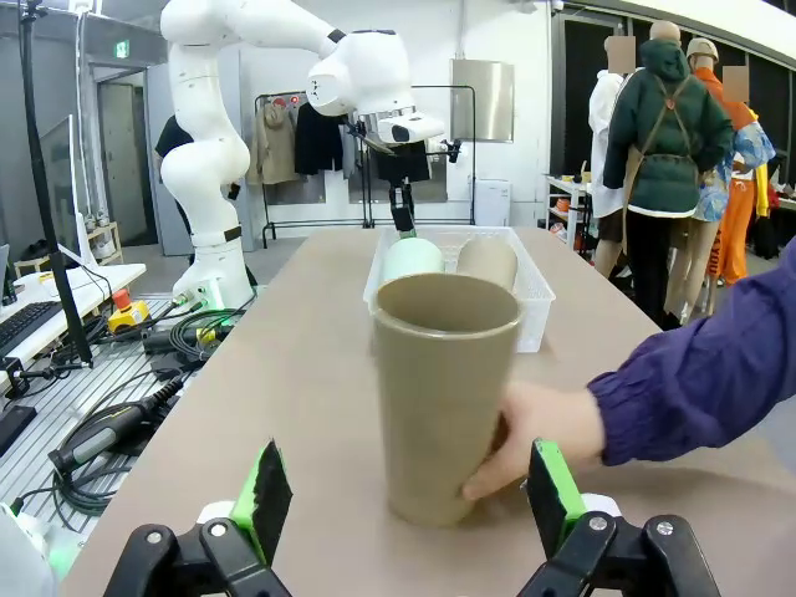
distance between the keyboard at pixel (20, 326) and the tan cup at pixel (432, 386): 1.01 m
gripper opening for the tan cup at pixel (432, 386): 0.07 m
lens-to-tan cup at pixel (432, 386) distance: 0.22 m
